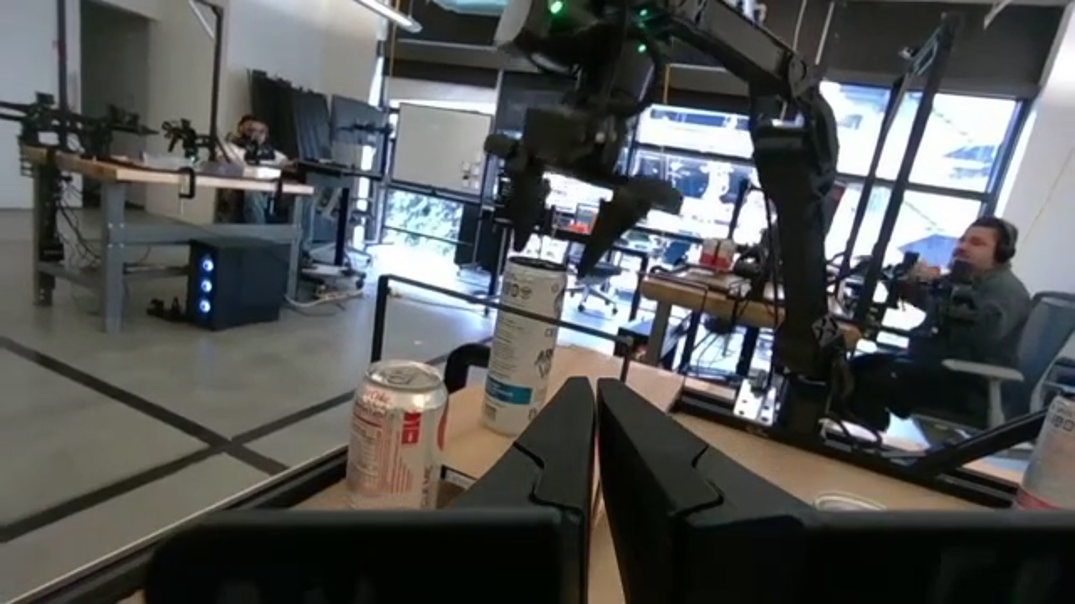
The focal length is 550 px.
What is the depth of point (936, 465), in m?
0.69
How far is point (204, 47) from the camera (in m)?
4.29
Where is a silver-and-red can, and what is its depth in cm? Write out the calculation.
Position in the image: (400, 396)
Edge pixels: (352, 431), (442, 441)
Span in pixels = √((442 - 352)² + (441 - 431)²) = 91 px
Actual span ≈ 6.2 cm
Distance = focal length · actual span / span in pixels = 550 · 6.2 / 91 = 37.5 cm
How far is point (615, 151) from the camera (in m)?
0.48
